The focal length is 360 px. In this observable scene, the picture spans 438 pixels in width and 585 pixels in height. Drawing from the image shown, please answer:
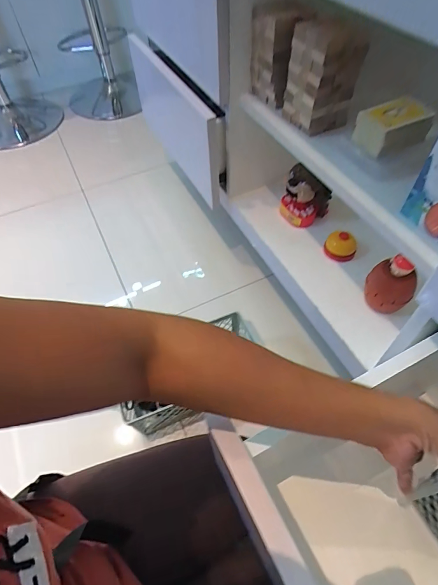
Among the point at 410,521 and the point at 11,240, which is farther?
the point at 11,240

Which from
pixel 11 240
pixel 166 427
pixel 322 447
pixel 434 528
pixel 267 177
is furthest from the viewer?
pixel 11 240

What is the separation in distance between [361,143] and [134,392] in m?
0.447

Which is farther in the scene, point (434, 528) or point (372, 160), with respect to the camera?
point (372, 160)

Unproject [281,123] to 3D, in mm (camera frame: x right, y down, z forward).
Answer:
(109, -293, 627)

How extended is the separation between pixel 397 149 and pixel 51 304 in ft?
1.546

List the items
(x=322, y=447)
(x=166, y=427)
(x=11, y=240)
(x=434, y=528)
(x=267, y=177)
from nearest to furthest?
(x=434, y=528), (x=322, y=447), (x=166, y=427), (x=267, y=177), (x=11, y=240)

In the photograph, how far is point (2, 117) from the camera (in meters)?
1.453

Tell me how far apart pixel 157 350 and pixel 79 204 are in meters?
1.004

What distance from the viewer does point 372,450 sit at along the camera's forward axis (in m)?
0.470

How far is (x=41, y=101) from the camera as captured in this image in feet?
4.868

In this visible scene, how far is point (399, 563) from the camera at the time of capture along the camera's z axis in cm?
41.3

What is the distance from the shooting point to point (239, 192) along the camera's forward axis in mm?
851

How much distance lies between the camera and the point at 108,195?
1.233 meters

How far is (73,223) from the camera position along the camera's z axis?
1.160 m

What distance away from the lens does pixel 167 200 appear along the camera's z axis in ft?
4.154

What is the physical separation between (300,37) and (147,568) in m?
0.723

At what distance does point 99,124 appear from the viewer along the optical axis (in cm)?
152.5

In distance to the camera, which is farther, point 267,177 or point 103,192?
point 103,192

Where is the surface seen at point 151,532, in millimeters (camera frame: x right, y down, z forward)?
(-81, 290, 436)

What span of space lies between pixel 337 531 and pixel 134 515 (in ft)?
0.805

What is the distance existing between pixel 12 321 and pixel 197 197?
1113 millimetres

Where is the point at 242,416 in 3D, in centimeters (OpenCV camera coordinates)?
(2.0, 10.5, 30.6)
